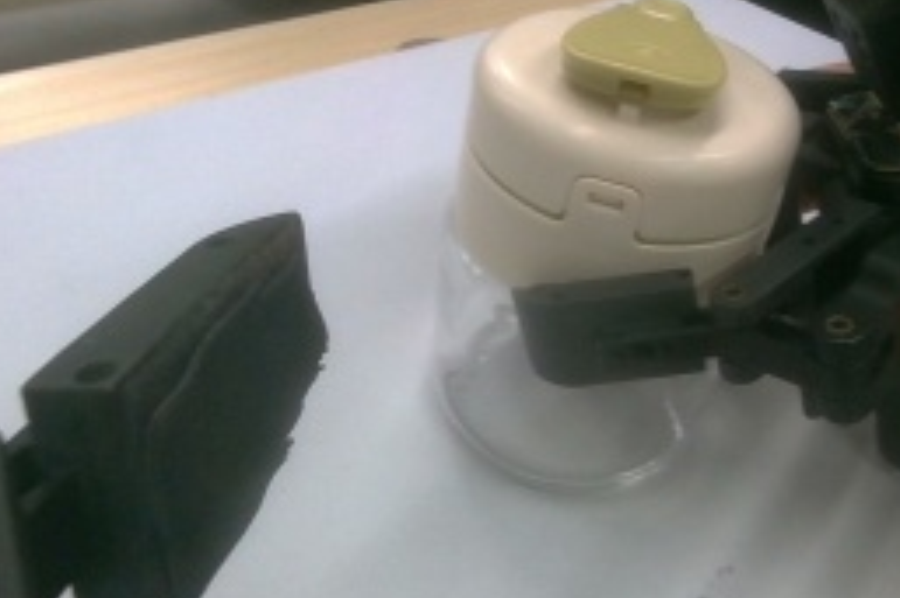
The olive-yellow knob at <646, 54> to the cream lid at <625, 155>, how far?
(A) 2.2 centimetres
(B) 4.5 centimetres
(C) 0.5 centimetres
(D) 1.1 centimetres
(A) 2.2 centimetres
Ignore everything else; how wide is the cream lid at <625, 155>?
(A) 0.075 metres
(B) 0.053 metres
(A) 0.075 metres
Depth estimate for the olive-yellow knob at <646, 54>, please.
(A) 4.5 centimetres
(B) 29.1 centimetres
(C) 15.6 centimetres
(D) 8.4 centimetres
(C) 15.6 centimetres
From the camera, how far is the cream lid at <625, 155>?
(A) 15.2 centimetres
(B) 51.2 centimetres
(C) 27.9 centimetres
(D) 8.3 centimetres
(A) 15.2 centimetres
